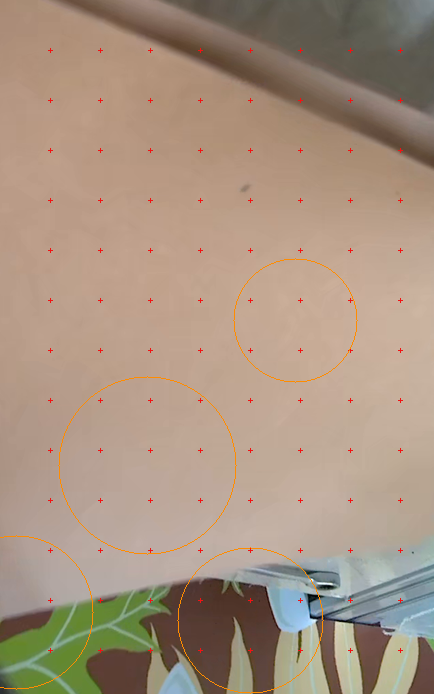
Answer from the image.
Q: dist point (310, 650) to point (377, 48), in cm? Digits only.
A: 55
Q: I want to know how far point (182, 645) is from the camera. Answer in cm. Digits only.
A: 48
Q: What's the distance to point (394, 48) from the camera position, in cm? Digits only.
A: 9
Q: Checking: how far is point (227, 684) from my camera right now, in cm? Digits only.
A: 48
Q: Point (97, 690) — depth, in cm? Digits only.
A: 44
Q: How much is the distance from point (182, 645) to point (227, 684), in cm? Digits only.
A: 5
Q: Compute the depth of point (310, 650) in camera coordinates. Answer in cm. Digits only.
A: 52
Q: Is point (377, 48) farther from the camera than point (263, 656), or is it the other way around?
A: point (263, 656)
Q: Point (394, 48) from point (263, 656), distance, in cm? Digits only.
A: 53
